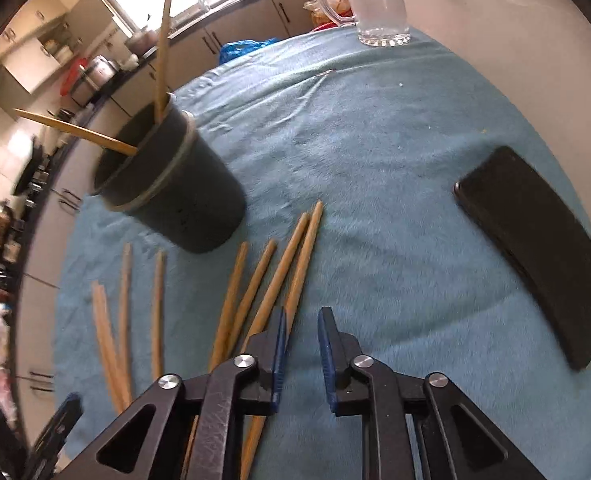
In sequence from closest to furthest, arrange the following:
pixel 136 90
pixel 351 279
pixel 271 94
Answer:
pixel 351 279 < pixel 271 94 < pixel 136 90

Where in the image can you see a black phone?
[540,249]

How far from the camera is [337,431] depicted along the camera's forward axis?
4.07 inches

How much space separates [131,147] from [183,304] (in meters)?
0.13

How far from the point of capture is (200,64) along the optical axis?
1024 millimetres

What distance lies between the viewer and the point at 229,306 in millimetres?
153

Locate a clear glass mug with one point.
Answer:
(379, 9)

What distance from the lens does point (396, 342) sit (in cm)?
11.6

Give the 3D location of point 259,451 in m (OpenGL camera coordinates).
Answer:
(-0.023, -0.130, -0.109)

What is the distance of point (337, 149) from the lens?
18.6cm

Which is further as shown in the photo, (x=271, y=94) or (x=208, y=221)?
(x=271, y=94)

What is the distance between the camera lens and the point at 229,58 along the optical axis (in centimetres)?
63.8

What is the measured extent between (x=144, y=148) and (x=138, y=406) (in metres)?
0.11

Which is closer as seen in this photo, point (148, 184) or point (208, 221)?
point (148, 184)

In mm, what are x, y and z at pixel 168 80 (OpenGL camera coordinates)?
(-728, 925, -1059)

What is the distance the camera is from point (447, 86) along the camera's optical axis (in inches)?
7.12

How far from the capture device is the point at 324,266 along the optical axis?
0.489 ft

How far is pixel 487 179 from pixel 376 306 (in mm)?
115

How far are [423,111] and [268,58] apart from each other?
0.921 feet
